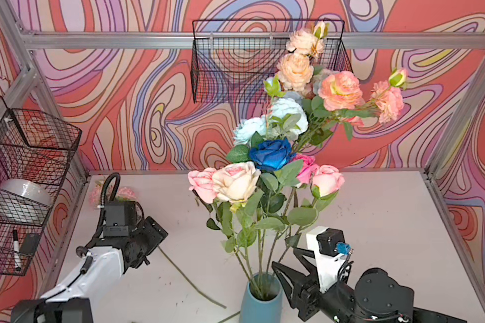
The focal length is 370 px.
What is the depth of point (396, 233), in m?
1.088
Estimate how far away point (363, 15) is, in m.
0.917
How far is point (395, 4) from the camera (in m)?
0.901
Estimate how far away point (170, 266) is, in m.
0.999
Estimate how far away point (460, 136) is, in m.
1.148
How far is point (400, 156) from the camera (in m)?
1.263
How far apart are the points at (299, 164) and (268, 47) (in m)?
0.469
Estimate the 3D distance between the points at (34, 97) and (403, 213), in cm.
112.2
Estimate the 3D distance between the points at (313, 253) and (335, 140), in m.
0.743
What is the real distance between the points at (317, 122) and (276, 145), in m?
0.212
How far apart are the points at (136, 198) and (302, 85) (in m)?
0.642
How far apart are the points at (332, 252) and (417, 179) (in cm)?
89.3
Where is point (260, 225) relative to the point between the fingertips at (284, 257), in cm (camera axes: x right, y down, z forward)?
-4.1, -5.5, 0.9
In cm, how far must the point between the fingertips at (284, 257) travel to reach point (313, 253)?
10.8
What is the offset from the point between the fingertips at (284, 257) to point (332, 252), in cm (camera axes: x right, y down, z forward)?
5.3, -2.3, -12.3
